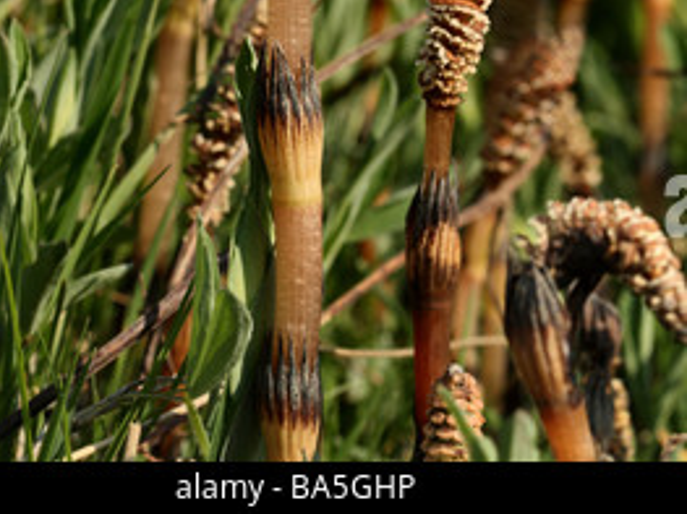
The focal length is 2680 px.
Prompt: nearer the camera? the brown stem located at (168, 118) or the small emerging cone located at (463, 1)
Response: The small emerging cone

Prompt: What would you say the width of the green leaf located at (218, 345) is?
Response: 6mm

